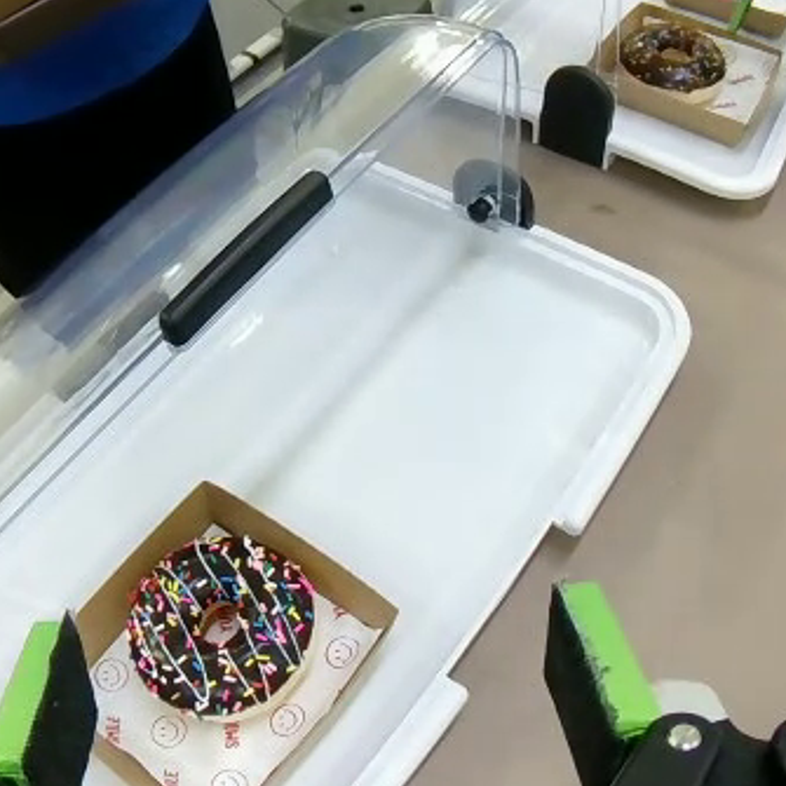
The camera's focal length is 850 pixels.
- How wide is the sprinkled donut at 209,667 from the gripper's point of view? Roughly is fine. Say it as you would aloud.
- Ninety-two millimetres.
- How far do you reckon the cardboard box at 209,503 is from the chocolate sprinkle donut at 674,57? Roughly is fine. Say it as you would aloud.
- Five hundred seventeen millimetres.
